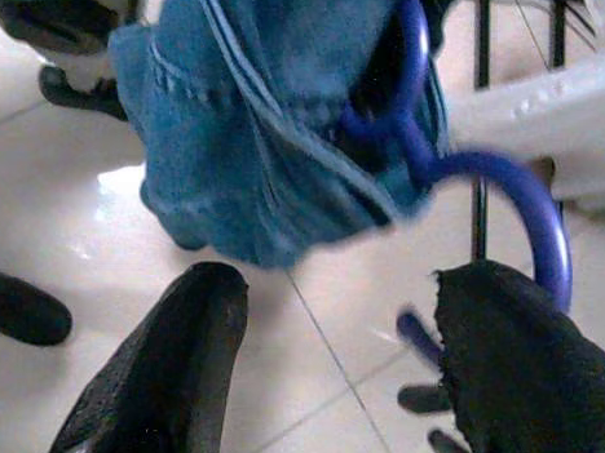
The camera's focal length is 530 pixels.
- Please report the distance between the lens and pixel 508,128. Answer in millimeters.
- 636 millimeters.
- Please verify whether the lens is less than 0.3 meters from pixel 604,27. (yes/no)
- No.
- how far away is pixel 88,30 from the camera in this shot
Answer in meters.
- 0.359 meters.
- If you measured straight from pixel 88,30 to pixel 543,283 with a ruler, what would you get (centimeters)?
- 35.8 centimeters.
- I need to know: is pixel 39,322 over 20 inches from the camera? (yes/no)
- Yes.
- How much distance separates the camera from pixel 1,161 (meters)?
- 0.619 meters.
